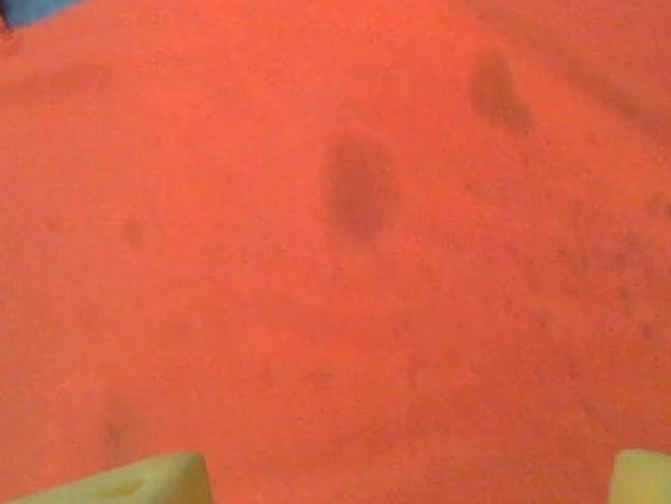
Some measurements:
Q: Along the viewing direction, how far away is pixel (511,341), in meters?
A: 0.211 meters
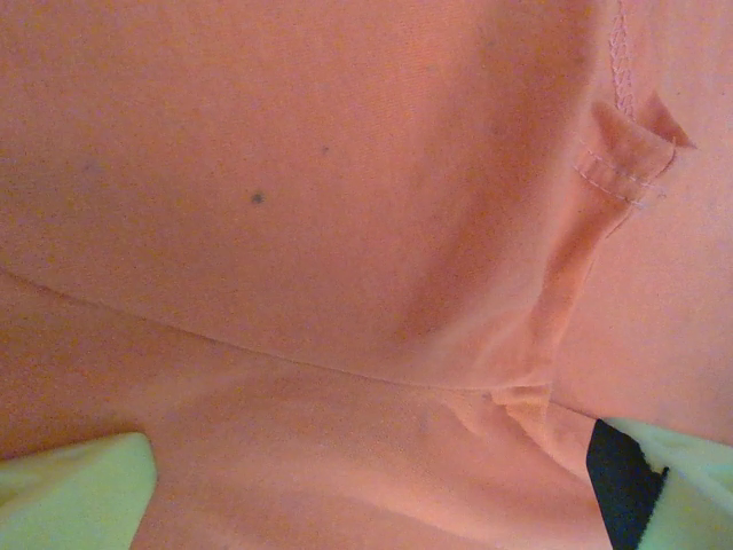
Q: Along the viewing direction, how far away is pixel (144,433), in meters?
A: 0.094 meters
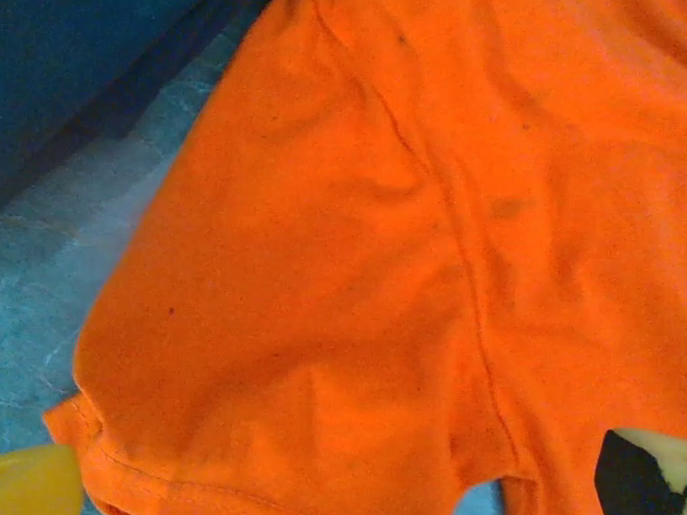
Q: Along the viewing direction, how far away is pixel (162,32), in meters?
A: 0.144 meters
